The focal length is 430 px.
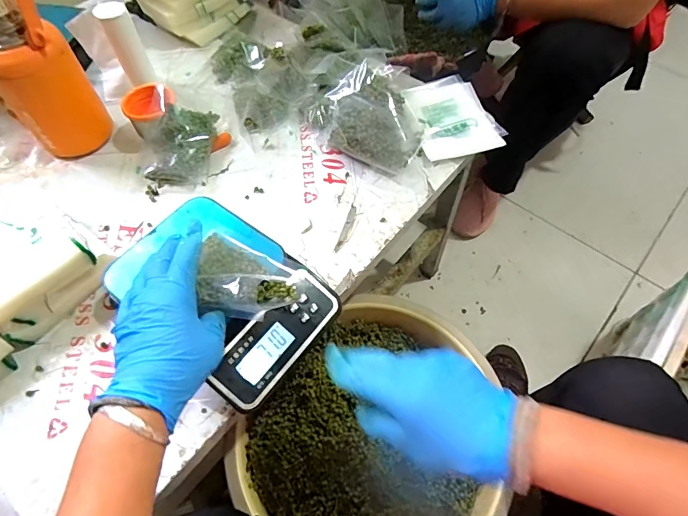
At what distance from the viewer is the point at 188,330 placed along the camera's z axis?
1.109 ft

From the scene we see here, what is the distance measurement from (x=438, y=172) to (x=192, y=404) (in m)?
0.408

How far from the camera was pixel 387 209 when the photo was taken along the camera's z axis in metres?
0.547

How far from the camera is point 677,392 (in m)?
0.408

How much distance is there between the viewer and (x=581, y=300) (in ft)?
3.186

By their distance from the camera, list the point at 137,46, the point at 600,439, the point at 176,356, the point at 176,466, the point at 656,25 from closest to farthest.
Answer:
1. the point at 600,439
2. the point at 176,356
3. the point at 176,466
4. the point at 137,46
5. the point at 656,25

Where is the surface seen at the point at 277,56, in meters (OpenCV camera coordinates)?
(-0.104, -0.316, 0.675)

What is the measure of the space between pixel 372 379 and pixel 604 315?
2.729 ft

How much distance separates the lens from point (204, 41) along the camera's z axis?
2.488 feet

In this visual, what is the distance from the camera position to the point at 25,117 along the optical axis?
1.787 ft

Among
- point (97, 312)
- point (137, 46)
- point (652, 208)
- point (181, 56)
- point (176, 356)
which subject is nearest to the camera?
point (176, 356)

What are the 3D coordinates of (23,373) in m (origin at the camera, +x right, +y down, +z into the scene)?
(-0.330, 0.118, 0.443)

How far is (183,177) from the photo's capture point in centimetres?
56.4

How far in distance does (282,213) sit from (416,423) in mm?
325

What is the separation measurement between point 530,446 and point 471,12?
76.1 centimetres

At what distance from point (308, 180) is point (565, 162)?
917 mm

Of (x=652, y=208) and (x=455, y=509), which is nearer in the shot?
(x=455, y=509)

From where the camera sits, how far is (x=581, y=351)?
0.911 meters

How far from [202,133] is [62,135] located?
0.596 feet

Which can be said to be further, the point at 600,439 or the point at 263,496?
the point at 263,496

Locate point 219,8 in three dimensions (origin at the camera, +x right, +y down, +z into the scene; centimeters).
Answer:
(-21.9, -43.7, 75.4)

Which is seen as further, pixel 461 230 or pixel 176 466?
pixel 461 230

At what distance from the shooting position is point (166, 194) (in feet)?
1.855
